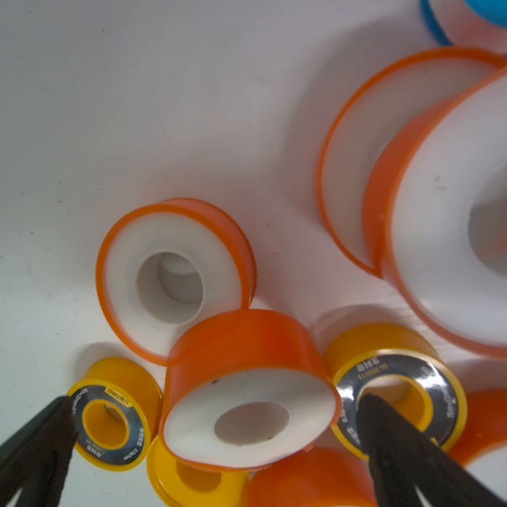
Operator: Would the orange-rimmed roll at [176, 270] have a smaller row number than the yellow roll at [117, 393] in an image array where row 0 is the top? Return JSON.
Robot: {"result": "yes"}
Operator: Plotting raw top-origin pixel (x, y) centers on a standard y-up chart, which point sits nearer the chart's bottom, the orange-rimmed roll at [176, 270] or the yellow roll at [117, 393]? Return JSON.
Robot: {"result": "the orange-rimmed roll"}
